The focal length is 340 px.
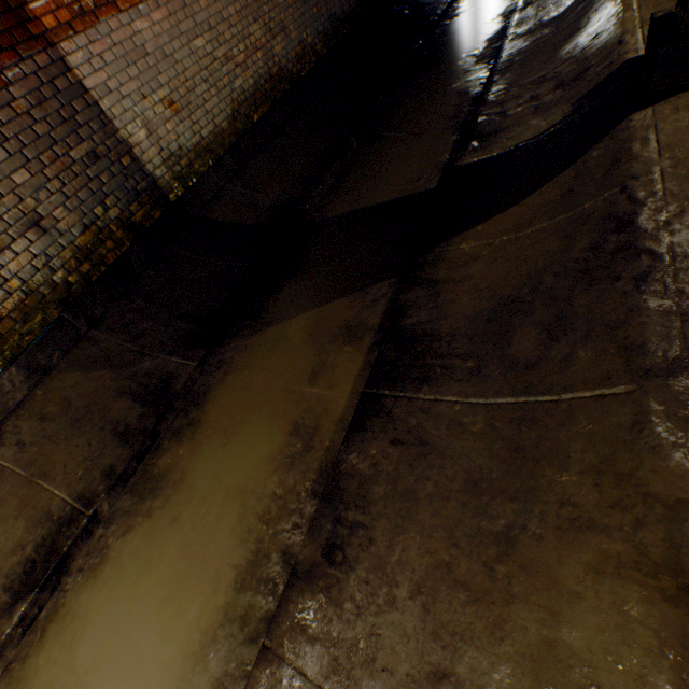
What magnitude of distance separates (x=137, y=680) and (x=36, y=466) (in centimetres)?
191

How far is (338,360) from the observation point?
2.49m

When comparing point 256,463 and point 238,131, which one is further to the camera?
point 238,131

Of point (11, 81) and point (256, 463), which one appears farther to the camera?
point (11, 81)

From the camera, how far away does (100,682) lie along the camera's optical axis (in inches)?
69.6

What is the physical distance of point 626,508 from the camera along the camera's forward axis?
103 centimetres

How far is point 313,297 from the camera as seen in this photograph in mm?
3088

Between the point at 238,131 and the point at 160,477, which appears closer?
the point at 160,477

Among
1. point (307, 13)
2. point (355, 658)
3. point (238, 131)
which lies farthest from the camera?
point (307, 13)

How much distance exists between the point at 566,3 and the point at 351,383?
19.2 ft

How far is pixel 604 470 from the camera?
1.13m

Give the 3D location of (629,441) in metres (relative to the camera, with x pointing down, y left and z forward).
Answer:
(0.32, -0.93, 1.12)

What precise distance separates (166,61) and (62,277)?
2810 mm

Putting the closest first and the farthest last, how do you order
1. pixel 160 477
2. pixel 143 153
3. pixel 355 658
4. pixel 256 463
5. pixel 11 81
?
pixel 355 658 → pixel 256 463 → pixel 160 477 → pixel 11 81 → pixel 143 153

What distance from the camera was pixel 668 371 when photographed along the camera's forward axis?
46.3 inches

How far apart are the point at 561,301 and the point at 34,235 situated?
166 inches

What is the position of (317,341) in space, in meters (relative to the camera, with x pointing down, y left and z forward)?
(-0.02, 0.22, 2.71)

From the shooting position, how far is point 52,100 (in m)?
3.17

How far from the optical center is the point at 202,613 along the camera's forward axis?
1.78 m

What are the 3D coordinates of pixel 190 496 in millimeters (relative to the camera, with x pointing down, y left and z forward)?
(1004, 1018, 2270)

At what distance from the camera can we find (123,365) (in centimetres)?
322

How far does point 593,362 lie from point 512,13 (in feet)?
22.5

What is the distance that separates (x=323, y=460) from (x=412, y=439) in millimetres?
595
